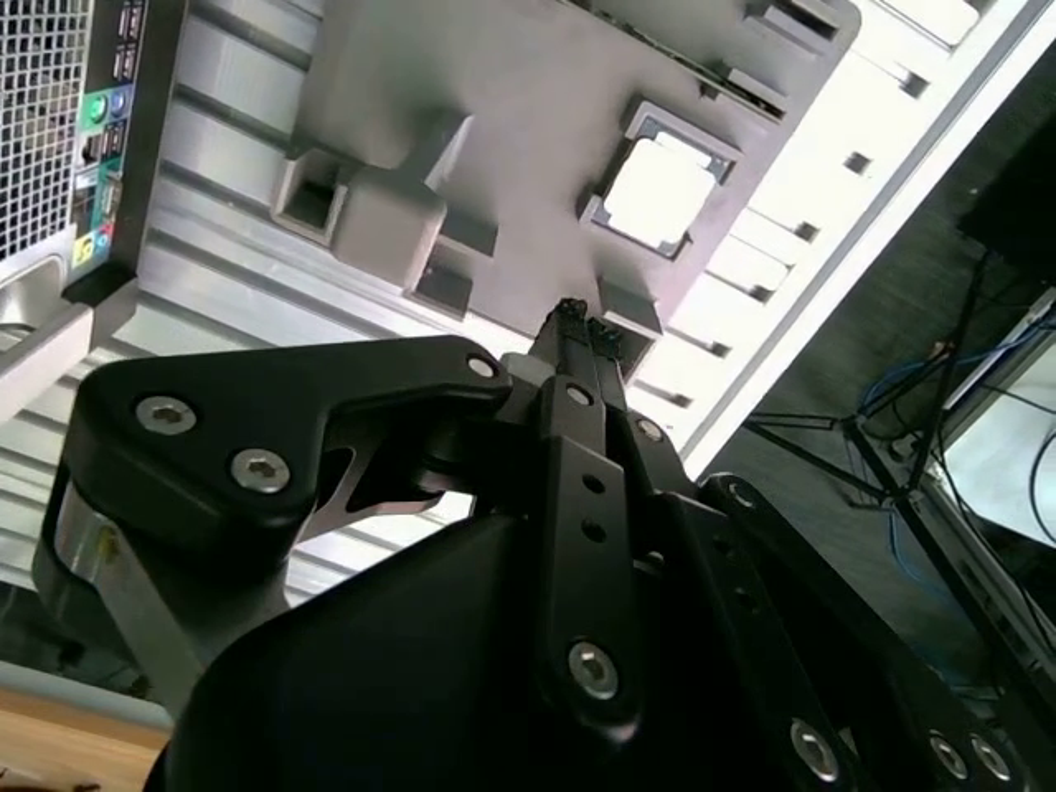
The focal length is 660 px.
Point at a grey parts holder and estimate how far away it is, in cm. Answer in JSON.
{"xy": [540, 91], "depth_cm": 30.4}
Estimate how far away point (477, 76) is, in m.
0.302
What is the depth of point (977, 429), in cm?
125.3
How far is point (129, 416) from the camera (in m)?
0.071
